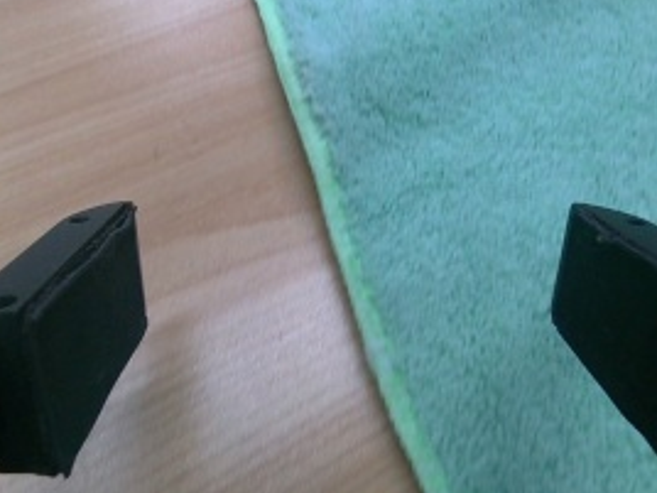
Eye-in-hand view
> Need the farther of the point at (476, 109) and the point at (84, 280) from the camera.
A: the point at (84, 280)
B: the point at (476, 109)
B
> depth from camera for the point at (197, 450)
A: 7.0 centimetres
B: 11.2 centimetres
B
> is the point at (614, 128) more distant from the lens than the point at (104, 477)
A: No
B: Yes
B
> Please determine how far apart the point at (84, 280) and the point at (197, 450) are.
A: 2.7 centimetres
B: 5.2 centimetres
B
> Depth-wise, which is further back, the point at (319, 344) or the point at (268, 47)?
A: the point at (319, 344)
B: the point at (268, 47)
B
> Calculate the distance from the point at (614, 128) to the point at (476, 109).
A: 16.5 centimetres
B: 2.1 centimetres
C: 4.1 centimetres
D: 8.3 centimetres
C
